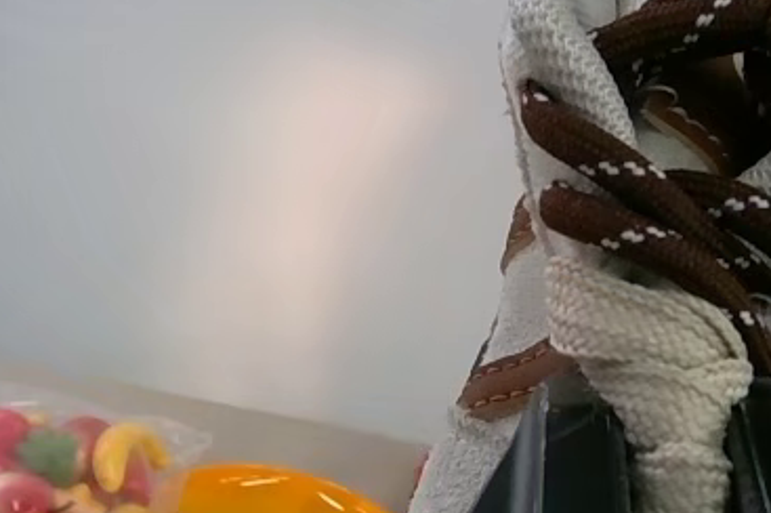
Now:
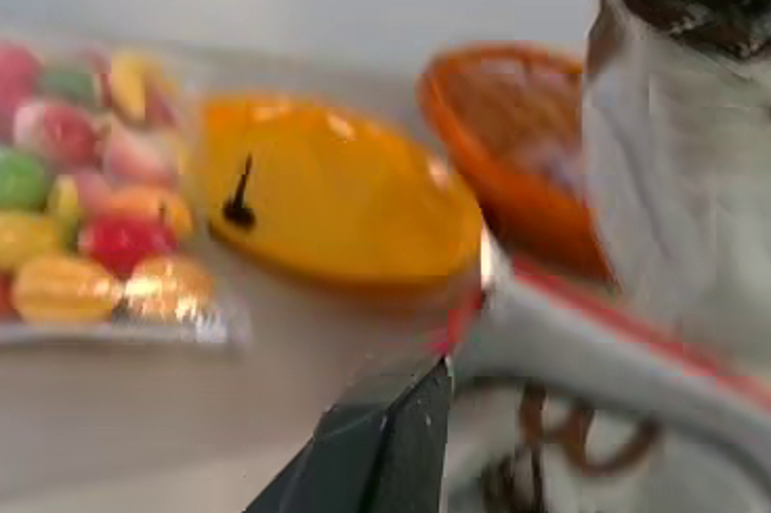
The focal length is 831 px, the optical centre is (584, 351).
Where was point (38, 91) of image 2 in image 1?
[16, 460]
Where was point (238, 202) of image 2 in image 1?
out of view
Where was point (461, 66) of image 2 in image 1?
hidden
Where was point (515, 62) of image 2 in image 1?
hidden
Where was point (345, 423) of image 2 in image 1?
on the gripper
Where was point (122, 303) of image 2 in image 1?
out of view
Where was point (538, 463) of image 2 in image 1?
out of view
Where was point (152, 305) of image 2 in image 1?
out of view
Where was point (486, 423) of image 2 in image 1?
out of view
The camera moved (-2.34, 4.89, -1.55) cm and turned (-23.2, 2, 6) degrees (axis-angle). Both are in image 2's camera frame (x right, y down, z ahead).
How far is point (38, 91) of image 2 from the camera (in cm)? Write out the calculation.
In image 1: (16, 460)
Lens distortion: too large to triangulate
Depth ≈ 37.7 cm
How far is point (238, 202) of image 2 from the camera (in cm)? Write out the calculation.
In image 1: out of view, so can't triangulate
Depth ≈ 44.0 cm
